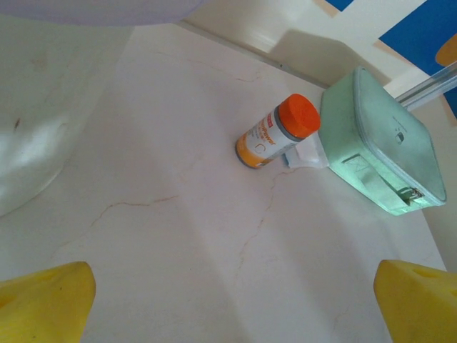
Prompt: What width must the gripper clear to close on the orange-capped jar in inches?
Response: about 1.9 inches

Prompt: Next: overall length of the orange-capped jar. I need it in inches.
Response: about 4.6 inches

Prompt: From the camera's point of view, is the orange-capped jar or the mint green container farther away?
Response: the mint green container

